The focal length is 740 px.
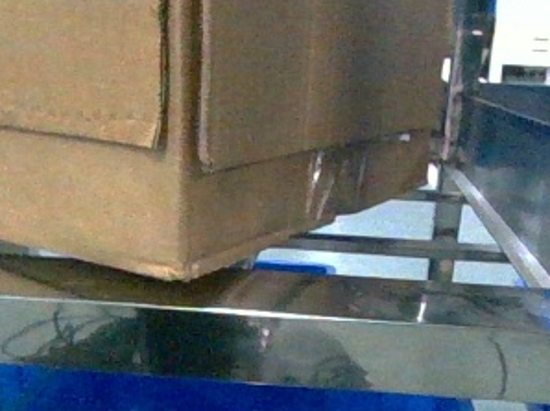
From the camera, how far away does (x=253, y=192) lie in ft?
1.10

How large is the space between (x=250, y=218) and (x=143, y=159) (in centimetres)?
6.4

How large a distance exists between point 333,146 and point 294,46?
8.5 centimetres

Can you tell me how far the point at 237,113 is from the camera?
300 mm

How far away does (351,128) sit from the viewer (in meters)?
0.42

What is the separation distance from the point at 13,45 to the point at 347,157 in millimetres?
195

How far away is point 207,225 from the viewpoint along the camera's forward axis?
0.31 meters

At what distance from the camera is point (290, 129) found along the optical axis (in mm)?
348

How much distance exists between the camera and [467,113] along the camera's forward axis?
34.24 inches

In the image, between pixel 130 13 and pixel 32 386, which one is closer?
pixel 130 13

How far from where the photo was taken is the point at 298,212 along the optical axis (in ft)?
1.25

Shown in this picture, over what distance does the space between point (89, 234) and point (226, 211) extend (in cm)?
5.8

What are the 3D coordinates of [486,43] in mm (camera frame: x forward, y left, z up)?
(911, -257, 196)

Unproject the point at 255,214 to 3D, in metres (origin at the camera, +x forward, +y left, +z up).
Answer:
(0.340, 0.009, -0.005)

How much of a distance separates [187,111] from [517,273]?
0.35m

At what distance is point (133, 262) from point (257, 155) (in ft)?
0.22

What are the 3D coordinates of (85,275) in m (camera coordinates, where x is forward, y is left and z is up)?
(0.343, 0.086, -0.033)

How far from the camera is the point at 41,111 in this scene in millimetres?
306

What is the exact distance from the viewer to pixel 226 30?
0.932ft

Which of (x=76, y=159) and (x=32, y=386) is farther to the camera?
(x=32, y=386)
